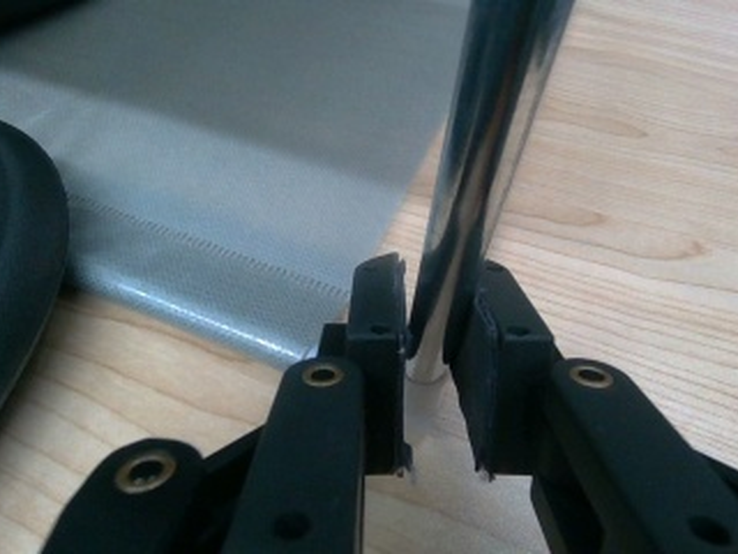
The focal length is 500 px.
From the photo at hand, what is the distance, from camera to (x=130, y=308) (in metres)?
0.15

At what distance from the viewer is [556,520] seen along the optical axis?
0.07 metres

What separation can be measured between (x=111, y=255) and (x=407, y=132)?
11.4 cm

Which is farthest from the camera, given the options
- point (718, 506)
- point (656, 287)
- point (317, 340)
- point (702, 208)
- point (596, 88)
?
point (596, 88)

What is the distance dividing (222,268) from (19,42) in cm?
17.0

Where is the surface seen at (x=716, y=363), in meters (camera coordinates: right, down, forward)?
(0.101, 0.025, 0.144)

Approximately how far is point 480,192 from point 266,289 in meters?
0.10

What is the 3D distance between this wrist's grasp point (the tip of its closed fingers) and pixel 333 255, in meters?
0.05

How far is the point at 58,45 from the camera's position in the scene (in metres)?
0.23

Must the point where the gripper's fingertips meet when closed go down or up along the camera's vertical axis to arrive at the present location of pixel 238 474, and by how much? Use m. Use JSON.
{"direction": "down", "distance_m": 0.019}

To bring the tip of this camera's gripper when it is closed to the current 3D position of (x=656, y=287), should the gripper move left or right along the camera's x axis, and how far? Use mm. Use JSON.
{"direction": "right", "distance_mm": 82}

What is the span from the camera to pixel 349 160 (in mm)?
185

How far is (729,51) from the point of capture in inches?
9.82

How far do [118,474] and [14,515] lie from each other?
0.08 meters

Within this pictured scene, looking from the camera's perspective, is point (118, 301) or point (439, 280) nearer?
point (439, 280)

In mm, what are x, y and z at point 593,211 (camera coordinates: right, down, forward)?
(81, -24, 178)

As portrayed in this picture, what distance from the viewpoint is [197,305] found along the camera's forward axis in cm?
14.2

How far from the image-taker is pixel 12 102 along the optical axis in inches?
7.89

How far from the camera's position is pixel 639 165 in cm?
19.4

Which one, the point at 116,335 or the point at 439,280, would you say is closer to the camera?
the point at 439,280

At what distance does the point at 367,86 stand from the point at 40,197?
132mm

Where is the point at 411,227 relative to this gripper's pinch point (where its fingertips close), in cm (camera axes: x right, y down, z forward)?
(0.3, -2.3, 5.4)

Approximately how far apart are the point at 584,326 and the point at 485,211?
9.8cm

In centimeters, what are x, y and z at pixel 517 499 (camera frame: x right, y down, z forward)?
(3.6, 5.3, 11.9)

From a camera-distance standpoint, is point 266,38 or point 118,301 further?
point 266,38

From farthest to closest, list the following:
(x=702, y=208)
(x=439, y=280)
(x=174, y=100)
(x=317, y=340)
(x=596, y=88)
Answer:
(x=596, y=88), (x=174, y=100), (x=702, y=208), (x=317, y=340), (x=439, y=280)

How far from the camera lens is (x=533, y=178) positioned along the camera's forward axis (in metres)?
0.19
